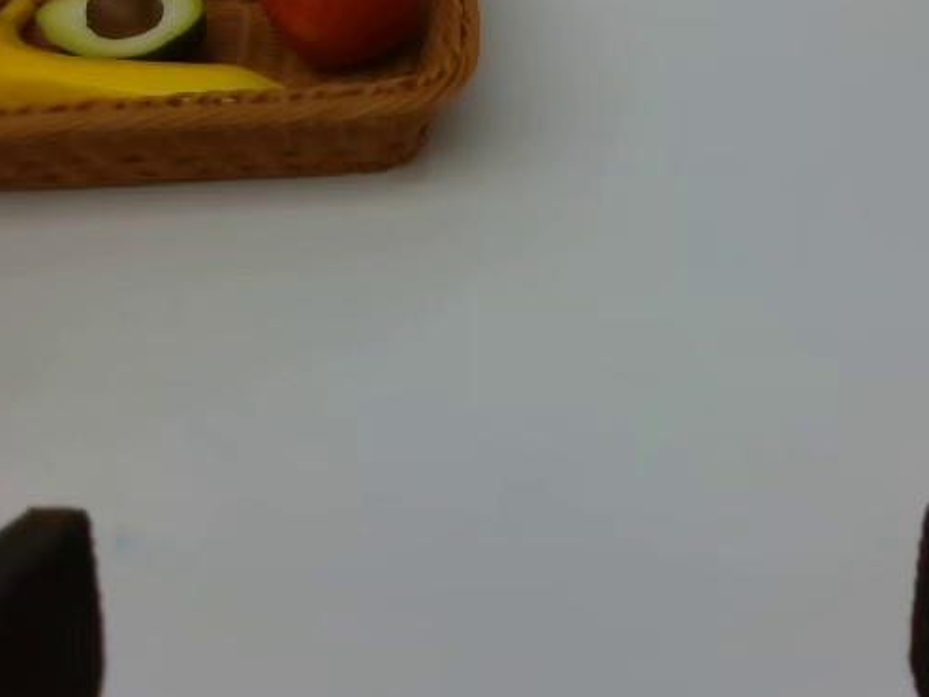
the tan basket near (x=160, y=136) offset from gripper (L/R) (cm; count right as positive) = -14
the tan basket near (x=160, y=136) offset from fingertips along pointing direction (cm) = 39
